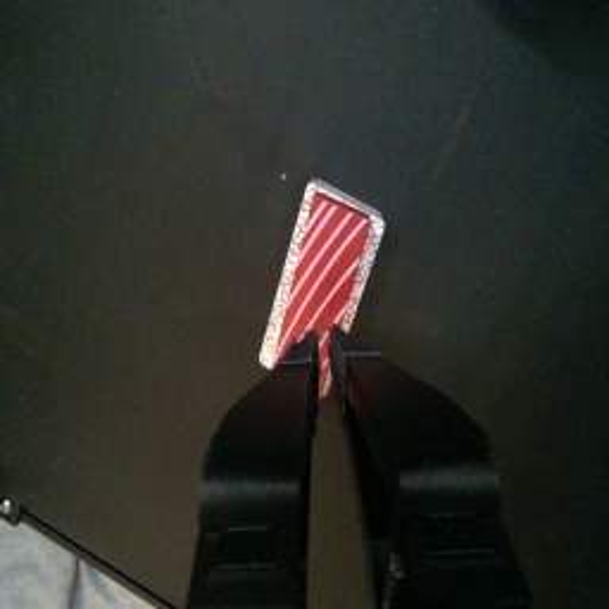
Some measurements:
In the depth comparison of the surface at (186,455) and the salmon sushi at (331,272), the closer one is the salmon sushi at (331,272).
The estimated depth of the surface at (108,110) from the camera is 19.9 cm.
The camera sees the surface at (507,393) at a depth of 19.1 cm.
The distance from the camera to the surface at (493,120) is 16.7 cm.
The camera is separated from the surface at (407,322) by 19.2 cm.
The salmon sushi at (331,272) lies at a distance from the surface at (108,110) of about 13.9 cm.
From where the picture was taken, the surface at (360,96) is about 17.5 cm away.
